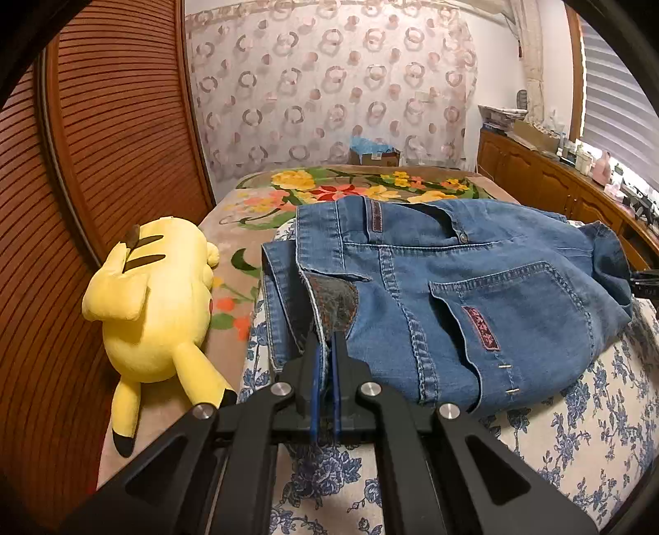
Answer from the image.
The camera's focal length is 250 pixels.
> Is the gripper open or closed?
The gripper is nearly closed, with its fingertips close together.
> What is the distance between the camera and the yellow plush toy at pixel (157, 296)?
Approximately 14.0 inches
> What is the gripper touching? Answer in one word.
Jeans
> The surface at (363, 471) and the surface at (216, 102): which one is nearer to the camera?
The surface at (363, 471)
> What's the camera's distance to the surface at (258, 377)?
Approximately 7.0 inches
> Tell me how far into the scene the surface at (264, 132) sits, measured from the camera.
Approximately 66.5 inches
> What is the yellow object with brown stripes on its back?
A plush toy
